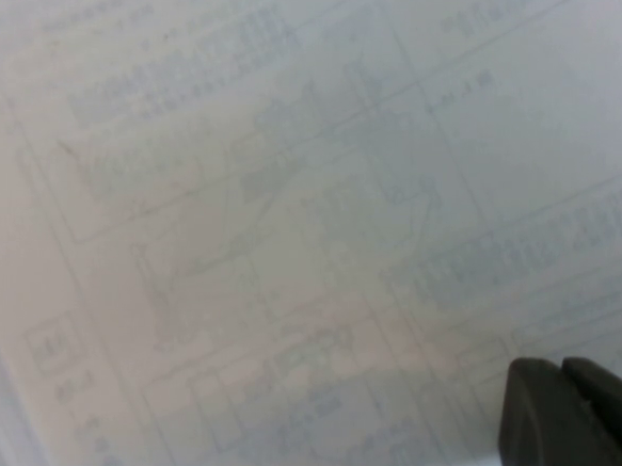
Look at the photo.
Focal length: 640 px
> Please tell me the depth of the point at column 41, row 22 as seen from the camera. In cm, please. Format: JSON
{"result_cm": 13.4}
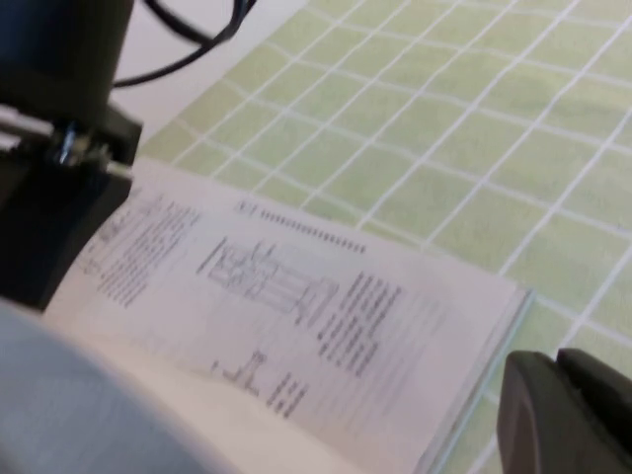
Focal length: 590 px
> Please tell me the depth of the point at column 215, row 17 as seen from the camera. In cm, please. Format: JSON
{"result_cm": 46.8}
